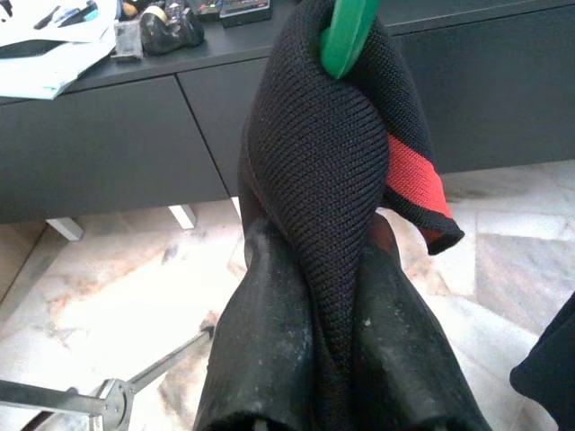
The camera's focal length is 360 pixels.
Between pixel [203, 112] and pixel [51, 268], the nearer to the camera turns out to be pixel [203, 112].
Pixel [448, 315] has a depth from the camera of 780 millimeters.
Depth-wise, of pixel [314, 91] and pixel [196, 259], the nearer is pixel [314, 91].
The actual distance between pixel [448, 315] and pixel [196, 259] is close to 649 millimeters.
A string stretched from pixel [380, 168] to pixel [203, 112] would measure 626 millimeters.
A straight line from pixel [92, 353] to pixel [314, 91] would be 1012 millimeters long.
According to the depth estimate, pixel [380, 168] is 68 millimeters from the camera.
